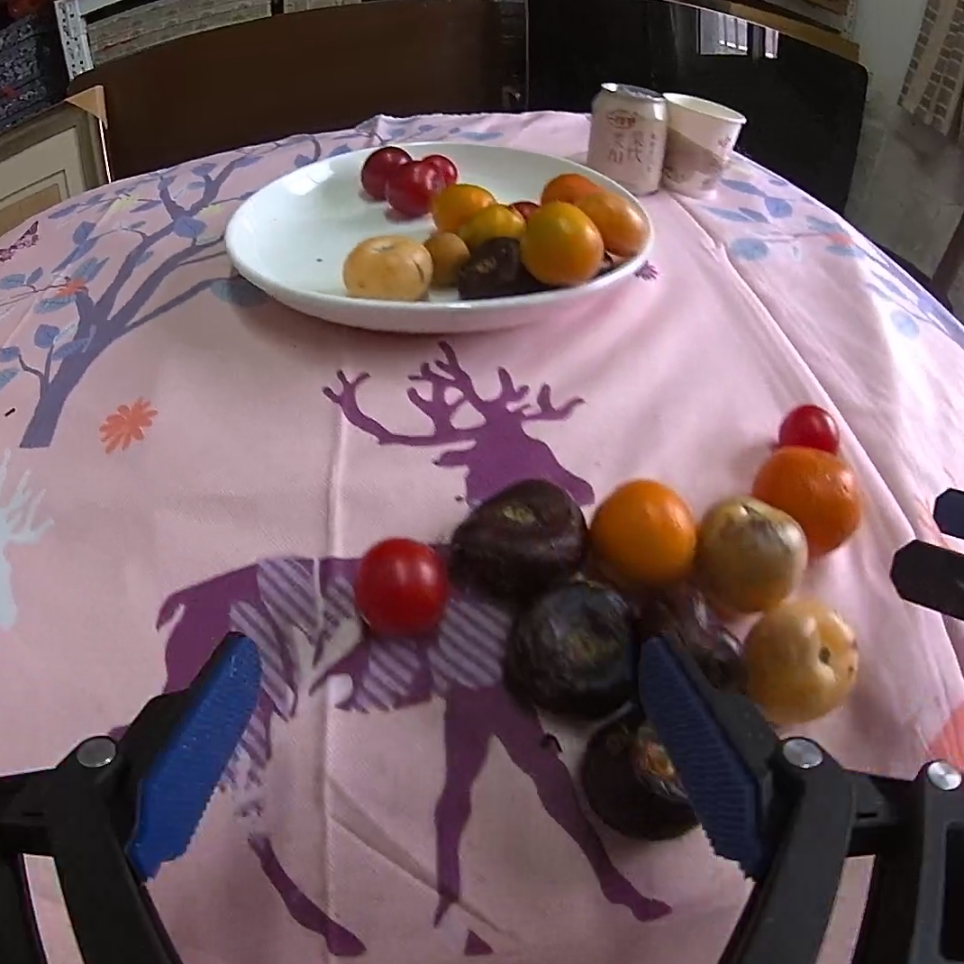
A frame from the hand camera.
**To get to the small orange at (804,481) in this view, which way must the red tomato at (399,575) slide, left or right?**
Right.

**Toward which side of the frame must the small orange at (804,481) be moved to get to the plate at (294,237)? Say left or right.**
Left.

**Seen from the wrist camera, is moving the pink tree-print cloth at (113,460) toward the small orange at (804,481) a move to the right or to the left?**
Right.

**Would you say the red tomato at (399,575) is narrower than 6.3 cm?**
Yes.

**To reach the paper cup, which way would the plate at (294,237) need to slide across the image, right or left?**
Right.

